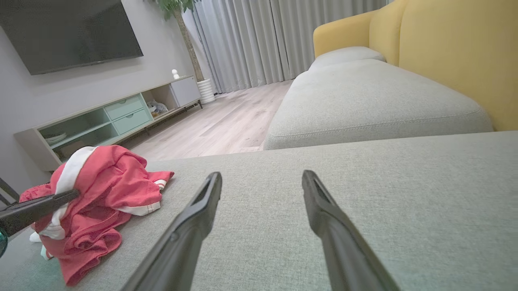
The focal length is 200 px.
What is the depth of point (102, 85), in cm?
206.5
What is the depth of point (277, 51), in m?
3.260
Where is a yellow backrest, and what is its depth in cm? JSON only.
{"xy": [457, 56], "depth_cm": 58.4}
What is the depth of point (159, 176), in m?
0.366
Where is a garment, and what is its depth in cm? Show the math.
Pixel: (109, 182)
Opposite edges: (63, 163), (117, 226)
Apparent size = sqrt((117 - 63)^2 + (226 - 163)^2) = 83 px
Physical size ≈ 11.4 cm
Distance = focal length * physical size / apparent size = 200 * 11.4 / 83 = 27.5 cm
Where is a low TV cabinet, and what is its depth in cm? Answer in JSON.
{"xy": [109, 117], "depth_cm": 181.8}
